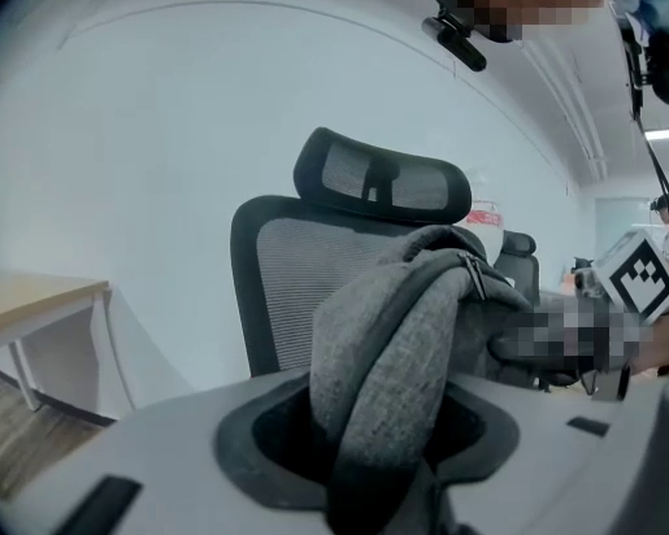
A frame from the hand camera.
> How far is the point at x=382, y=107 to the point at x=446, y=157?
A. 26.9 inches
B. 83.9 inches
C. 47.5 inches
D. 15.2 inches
D.
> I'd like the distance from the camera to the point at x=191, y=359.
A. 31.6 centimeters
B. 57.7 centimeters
B.
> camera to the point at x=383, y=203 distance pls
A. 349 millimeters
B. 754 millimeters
A.
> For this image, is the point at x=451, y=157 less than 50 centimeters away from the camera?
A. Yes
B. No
B.
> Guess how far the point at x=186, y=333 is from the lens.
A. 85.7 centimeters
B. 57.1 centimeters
B.
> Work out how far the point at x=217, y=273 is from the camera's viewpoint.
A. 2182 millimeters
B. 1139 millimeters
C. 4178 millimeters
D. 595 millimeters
D.
